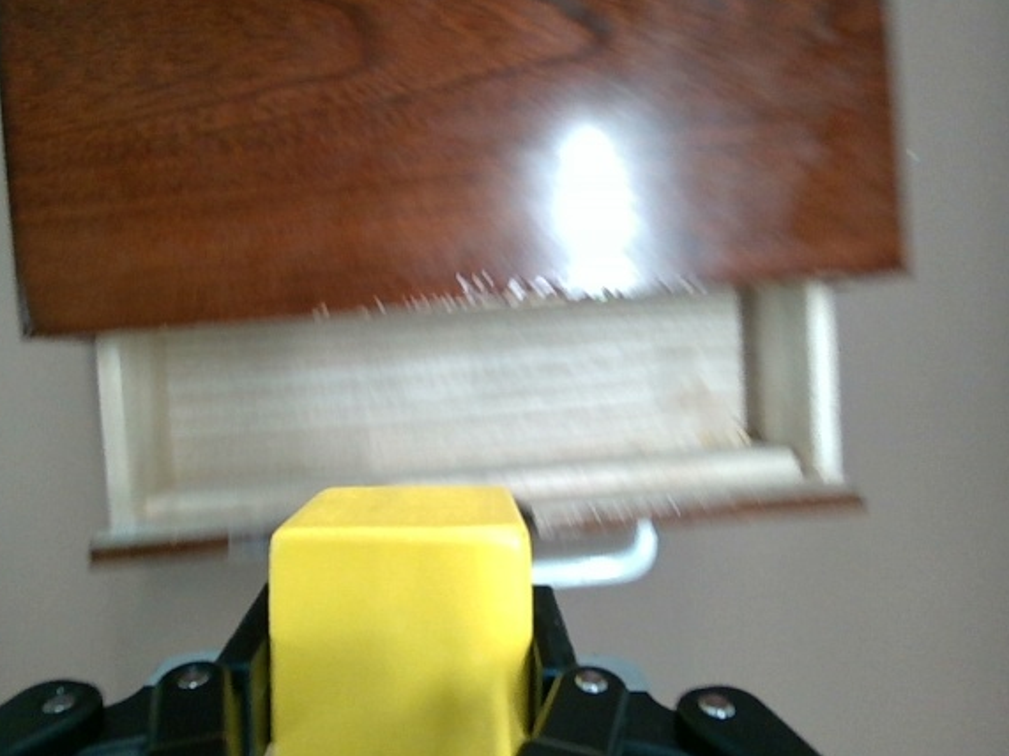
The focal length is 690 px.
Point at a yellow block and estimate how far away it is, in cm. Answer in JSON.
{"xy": [402, 587], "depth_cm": 12.5}
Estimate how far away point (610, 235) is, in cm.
26.2
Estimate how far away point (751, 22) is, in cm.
26.3
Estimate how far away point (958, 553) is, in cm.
48.3
